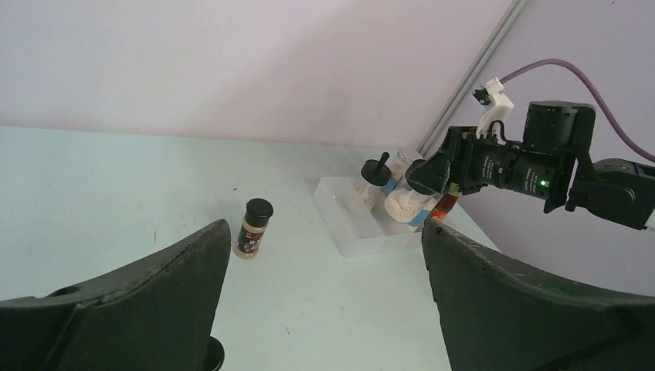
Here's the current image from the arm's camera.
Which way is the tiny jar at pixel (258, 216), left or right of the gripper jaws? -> Hmm, left.
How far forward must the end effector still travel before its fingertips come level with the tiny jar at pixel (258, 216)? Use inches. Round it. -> Approximately 8 inches.
